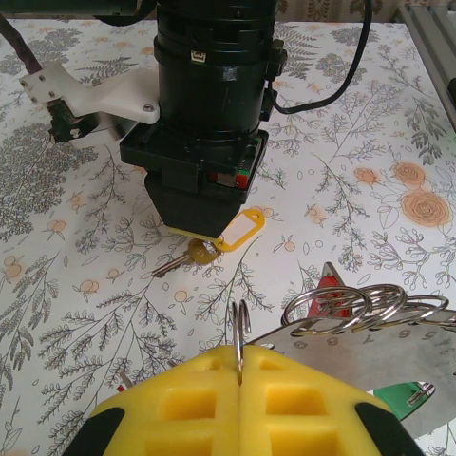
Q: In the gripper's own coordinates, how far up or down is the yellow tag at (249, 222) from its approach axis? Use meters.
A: It's 0.054 m down in the gripper's frame.
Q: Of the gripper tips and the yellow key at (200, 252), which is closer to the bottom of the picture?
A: The gripper tips are nearer the bottom of the picture than the yellow key at (200, 252).
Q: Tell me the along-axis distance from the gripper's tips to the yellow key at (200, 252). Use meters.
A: Roughly 0.172 m ahead of the tips.
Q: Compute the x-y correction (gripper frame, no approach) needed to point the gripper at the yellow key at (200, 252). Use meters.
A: Move 0.026 m left and 0.065 m down.
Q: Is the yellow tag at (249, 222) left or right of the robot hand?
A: From what I can see, right.
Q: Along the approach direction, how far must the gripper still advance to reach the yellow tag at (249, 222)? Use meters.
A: About 0.201 m along the axis.
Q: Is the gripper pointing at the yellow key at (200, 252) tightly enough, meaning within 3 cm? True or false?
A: False
